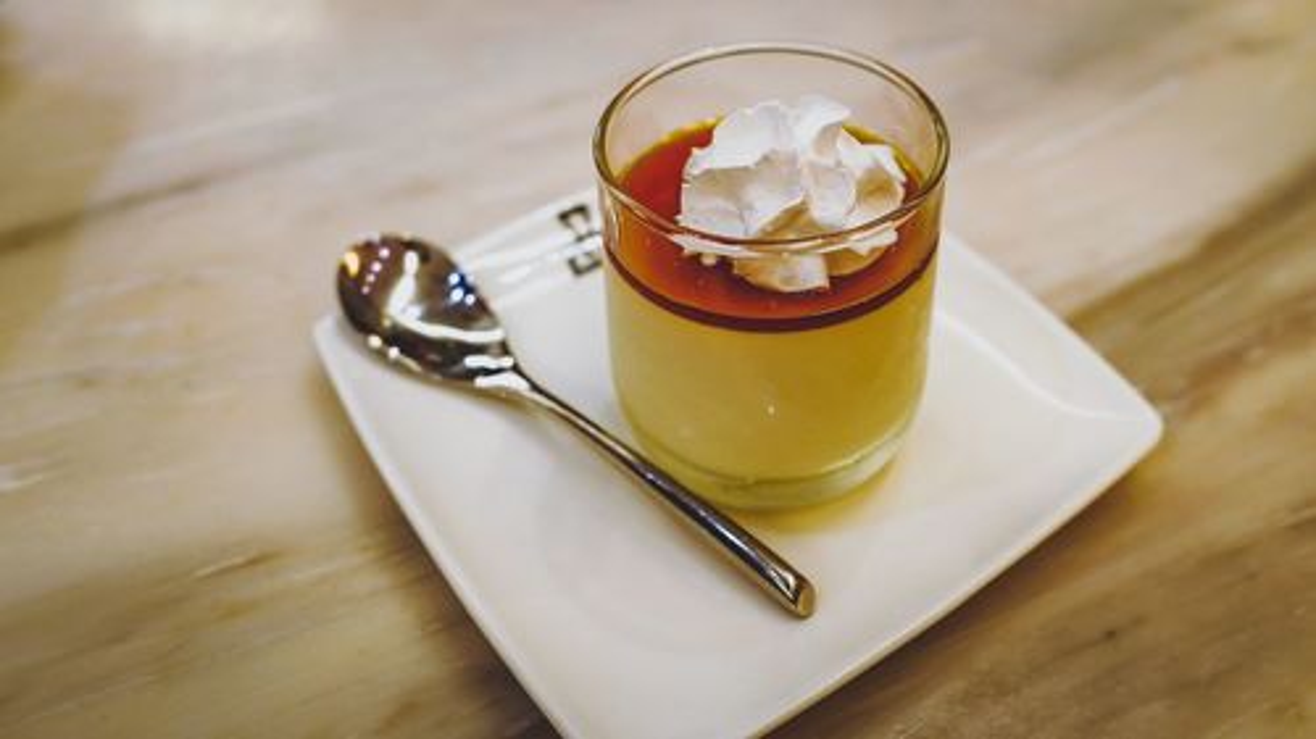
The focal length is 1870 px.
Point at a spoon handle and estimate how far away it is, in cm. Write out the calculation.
Location: (685, 506)
Opposite edges: (514, 372), (811, 603)
Span in the image = √((811 − 514)² + (603 − 372)²) = 376 px
Physical span ≈ 7.6 cm
Distance from the camera = focal length × physical span ÷ span in the image = 1870 × 7.6 ÷ 376 = 37.8 cm
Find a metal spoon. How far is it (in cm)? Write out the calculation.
Location: (480, 356)
Opposite edges: (343, 256), (811, 603)
Span in the image = √((811 − 343)² + (603 − 256)²) = 583 px
Physical span ≈ 13.6 cm
Distance from the camera = focal length × physical span ÷ span in the image = 1870 × 13.6 ÷ 583 = 43.6 cm
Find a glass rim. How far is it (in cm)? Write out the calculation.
Location: (756, 240)
Opposite edges: (593, 145), (948, 148)
Span in the image = √((948 − 593)² + (148 − 145)²) = 355 px
Physical span ≈ 6.8 cm
Distance from the camera = focal length × physical span ÷ span in the image = 1870 × 6.8 ÷ 355 = 35.8 cm
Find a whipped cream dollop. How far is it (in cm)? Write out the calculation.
Location: (790, 190)
Opposite edges: (683, 193), (904, 188)
Span in the image = √((904 − 683)² + (193 − 188)²) = 221 px
Physical span ≈ 4.3 cm
Distance from the camera = focal length × physical span ÷ span in the image = 1870 × 4.3 ÷ 221 = 36.4 cm
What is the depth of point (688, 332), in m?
0.363
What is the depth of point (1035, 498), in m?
0.394
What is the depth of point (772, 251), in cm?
34.7
